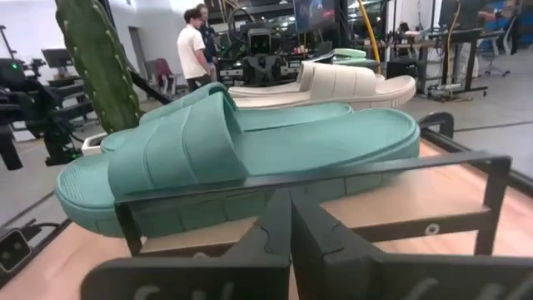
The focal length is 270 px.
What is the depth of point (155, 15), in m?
4.798
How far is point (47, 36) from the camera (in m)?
4.670
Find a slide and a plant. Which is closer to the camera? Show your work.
Slide: at (191, 150), depth ≈ 15.0 cm
Plant: at (93, 45), depth ≈ 37.4 cm
Compare the depths: 15.0 < 37.4
Closer: slide
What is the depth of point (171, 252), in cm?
15.3
